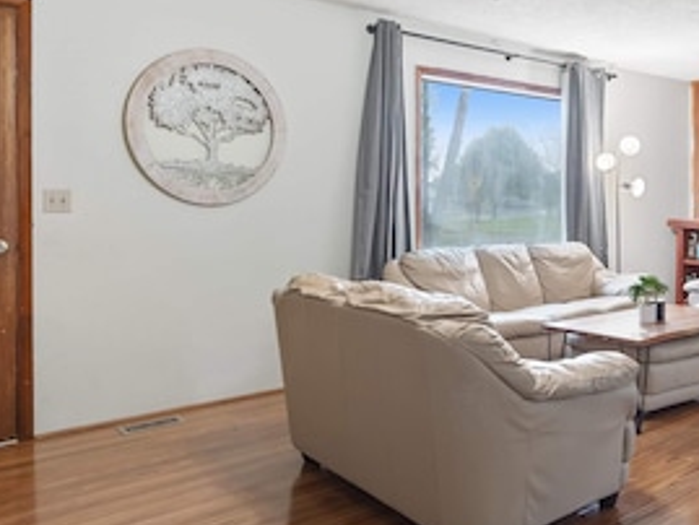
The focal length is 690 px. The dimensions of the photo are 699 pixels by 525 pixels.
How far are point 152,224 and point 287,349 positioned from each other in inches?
53.1

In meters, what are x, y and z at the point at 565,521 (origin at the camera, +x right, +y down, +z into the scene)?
(0.83, 0.97, 2.59)

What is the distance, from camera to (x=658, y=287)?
12.3 ft

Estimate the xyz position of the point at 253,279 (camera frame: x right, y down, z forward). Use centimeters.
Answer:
(-53, 8, 448)

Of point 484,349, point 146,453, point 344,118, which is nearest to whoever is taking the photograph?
point 484,349

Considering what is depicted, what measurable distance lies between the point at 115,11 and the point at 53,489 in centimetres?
237

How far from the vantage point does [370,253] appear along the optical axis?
4.68 meters

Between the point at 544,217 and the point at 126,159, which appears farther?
the point at 544,217

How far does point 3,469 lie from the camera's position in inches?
142

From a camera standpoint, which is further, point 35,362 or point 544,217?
point 544,217

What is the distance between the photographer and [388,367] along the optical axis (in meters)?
2.49

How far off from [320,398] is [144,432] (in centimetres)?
134

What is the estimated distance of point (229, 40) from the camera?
14.0 feet

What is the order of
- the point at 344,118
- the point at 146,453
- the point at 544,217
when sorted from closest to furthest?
the point at 146,453 < the point at 344,118 < the point at 544,217

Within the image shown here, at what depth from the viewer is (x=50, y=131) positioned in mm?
3898

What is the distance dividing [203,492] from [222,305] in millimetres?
1432

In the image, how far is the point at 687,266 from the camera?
21.2 feet

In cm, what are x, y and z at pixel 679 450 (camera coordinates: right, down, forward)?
(158, 91, 314)

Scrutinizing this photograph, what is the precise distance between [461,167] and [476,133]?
312 mm

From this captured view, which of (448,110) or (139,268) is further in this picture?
(448,110)

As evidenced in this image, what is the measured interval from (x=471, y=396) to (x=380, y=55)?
3.05 metres

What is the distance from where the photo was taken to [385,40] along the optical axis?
15.2 feet

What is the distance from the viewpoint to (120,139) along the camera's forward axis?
159 inches
